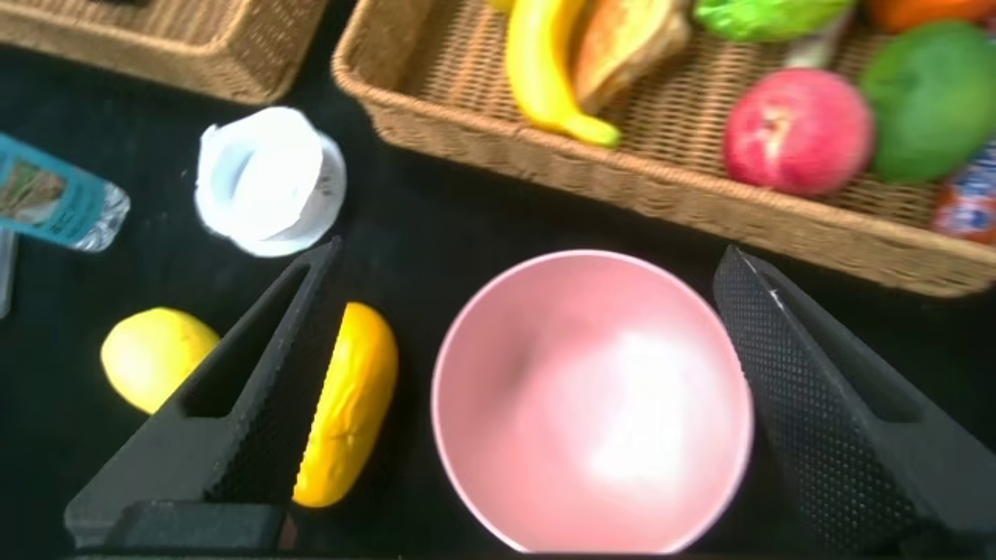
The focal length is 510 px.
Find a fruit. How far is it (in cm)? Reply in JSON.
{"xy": [797, 148], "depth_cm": 24.7}
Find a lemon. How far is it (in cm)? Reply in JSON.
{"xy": [157, 344], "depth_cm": 30.7}
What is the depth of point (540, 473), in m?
0.277
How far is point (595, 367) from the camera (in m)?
0.303
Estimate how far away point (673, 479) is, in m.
0.254
